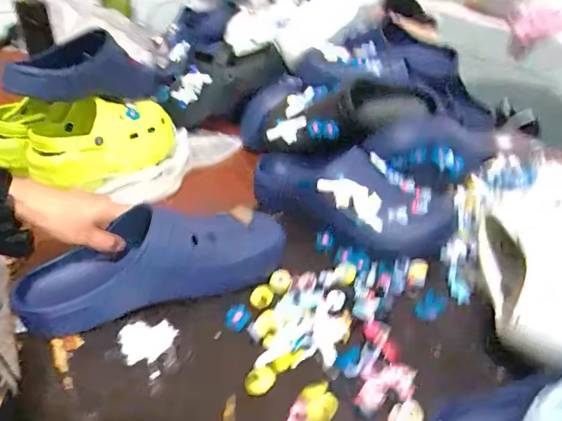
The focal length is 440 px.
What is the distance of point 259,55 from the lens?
0.862 meters

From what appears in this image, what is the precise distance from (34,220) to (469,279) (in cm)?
51.5

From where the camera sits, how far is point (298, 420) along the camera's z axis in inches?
15.36

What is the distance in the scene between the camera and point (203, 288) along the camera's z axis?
0.505 m

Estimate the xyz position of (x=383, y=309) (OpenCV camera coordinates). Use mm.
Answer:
(119, 115, 503)

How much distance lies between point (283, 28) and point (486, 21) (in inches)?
42.18

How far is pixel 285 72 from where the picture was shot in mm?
827

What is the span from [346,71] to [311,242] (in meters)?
0.332

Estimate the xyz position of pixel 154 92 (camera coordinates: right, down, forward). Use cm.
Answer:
(-24.4, -22.8, 84.2)

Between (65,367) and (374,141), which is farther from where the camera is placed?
(374,141)

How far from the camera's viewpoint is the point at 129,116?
0.718 meters

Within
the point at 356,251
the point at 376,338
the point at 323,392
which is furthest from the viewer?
the point at 356,251

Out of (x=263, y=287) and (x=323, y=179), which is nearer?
(x=263, y=287)

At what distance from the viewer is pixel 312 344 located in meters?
0.459

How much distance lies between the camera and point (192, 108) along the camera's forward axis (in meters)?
0.861

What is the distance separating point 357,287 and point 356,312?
0.040 metres

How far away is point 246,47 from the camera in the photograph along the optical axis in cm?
92.5

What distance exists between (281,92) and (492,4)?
55.91 inches

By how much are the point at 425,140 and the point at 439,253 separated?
7.01 inches

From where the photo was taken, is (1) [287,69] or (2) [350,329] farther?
(1) [287,69]

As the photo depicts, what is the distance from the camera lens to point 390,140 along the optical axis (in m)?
0.669

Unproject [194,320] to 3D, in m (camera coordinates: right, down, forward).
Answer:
(-0.098, 0.125, 0.492)

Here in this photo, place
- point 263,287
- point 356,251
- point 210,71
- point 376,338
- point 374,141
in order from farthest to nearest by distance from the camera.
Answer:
point 210,71 → point 374,141 → point 356,251 → point 263,287 → point 376,338
